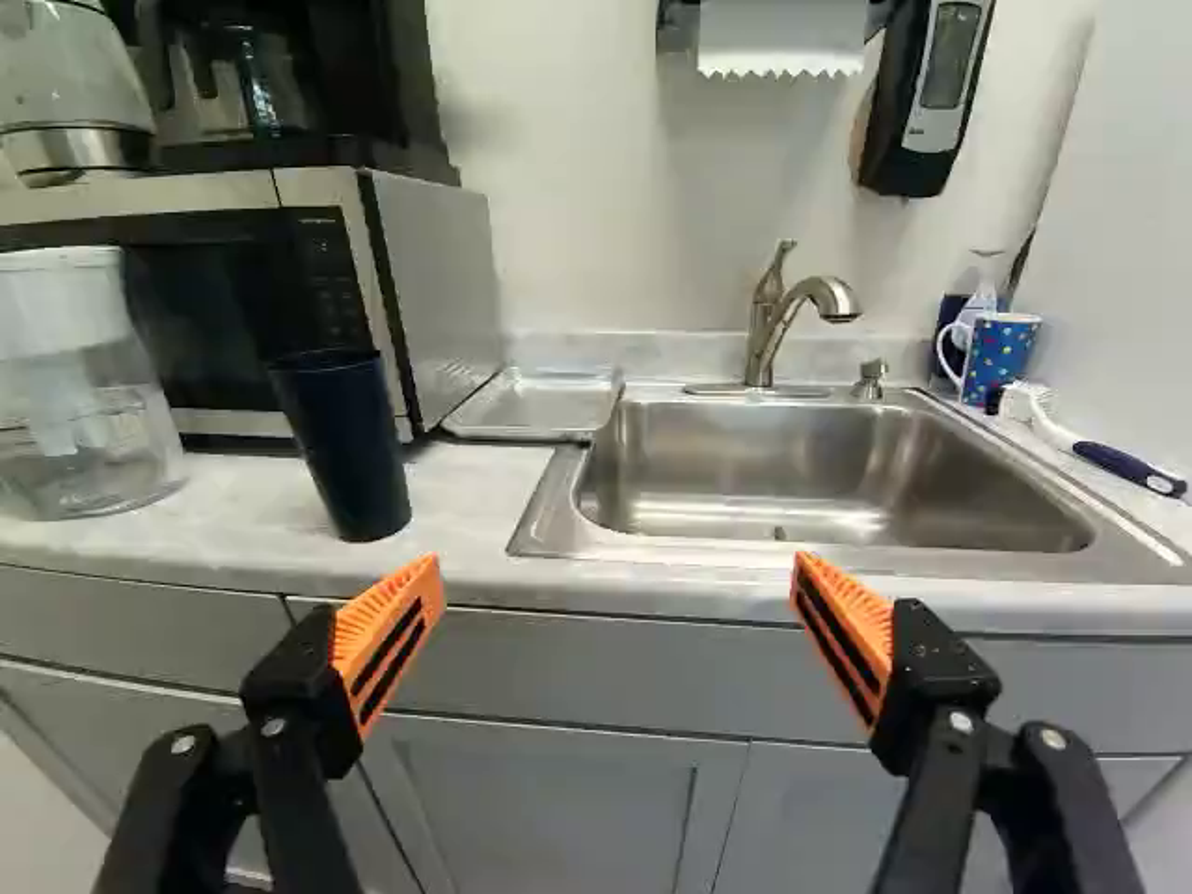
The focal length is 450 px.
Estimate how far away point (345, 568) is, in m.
0.399
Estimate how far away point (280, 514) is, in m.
0.469
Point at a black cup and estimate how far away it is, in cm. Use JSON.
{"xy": [332, 395], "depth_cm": 35.6}
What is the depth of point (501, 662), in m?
0.441
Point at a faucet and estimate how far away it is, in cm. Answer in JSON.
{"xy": [775, 306], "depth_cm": 73.2}
